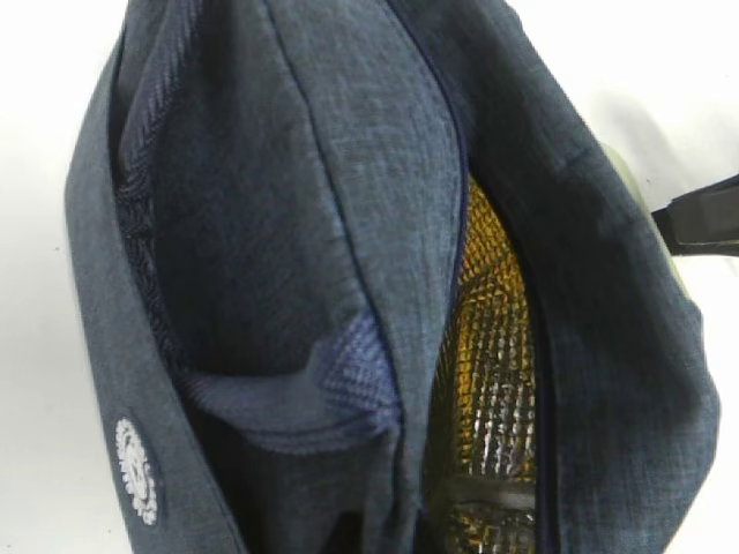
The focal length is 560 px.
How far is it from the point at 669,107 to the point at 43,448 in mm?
407

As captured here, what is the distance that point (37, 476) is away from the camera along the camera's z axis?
243mm

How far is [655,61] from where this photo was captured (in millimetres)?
385

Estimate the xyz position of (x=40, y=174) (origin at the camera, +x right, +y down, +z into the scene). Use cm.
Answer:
(-15.6, -4.1, 27.0)

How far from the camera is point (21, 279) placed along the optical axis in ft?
0.84

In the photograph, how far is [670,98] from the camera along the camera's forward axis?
381mm

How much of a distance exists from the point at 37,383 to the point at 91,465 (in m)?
0.04

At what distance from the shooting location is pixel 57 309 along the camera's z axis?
0.26 m

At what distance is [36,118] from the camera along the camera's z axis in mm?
275

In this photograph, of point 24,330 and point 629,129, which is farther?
point 629,129

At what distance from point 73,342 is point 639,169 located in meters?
0.34

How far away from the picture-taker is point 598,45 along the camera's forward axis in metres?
0.38

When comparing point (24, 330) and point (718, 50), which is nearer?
point (24, 330)

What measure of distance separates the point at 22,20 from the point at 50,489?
0.739ft

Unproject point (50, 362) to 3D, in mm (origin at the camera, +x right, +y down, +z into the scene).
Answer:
(-142, 45, 252)

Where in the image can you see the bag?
(289, 231)

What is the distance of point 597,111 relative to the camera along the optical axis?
0.36 meters
